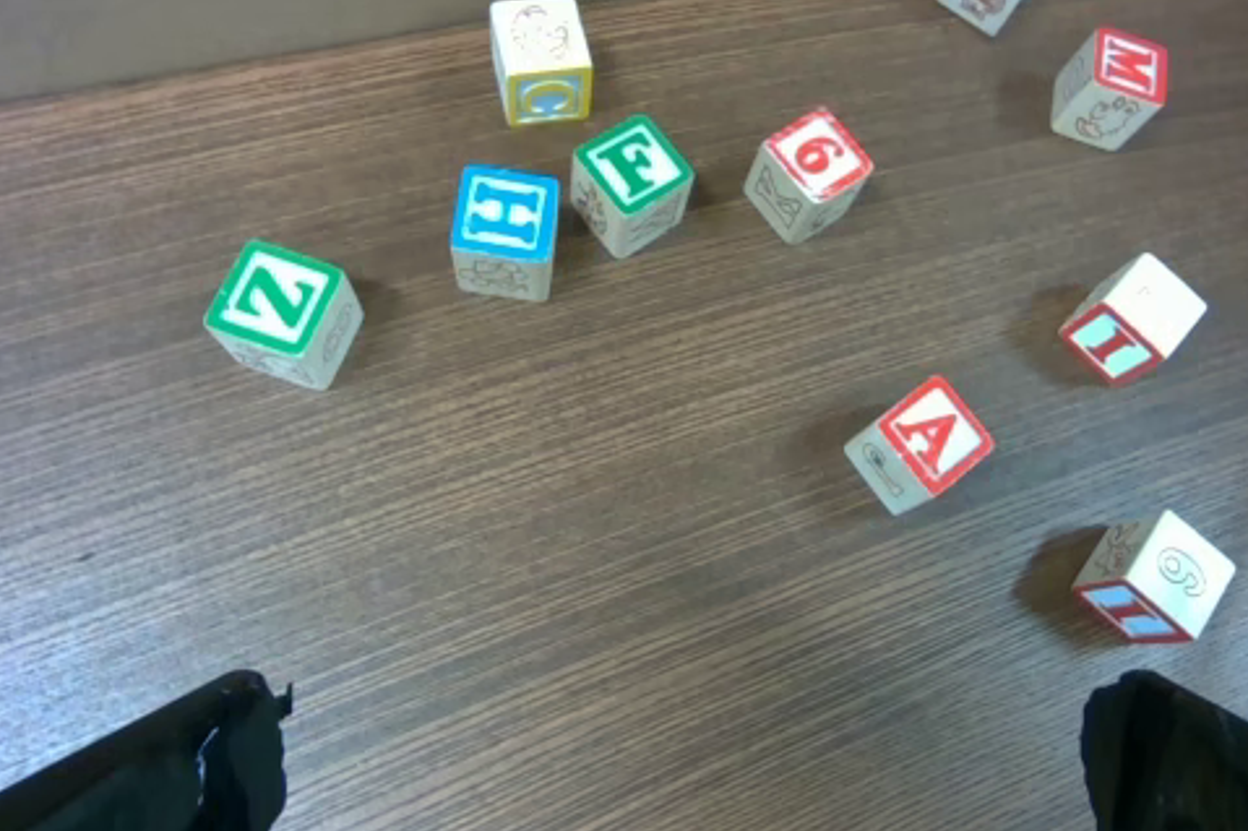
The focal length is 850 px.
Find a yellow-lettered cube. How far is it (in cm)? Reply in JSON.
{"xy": [538, 45], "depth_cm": 28.7}
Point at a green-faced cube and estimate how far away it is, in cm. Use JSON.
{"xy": [631, 175], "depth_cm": 27.6}
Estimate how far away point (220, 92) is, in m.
0.295
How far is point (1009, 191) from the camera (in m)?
0.337
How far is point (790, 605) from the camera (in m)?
0.271
